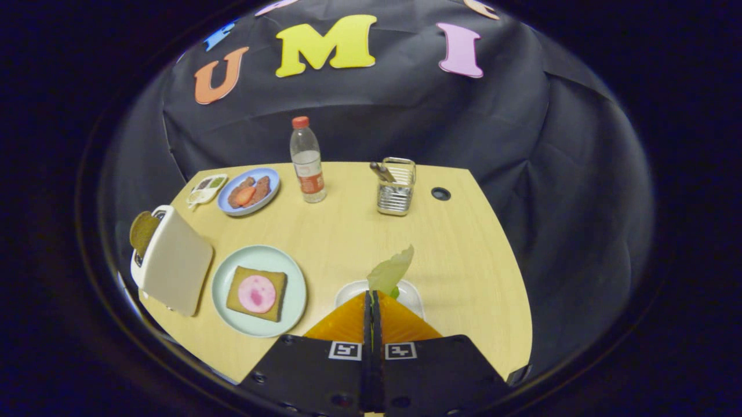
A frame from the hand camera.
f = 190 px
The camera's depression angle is 46 degrees.
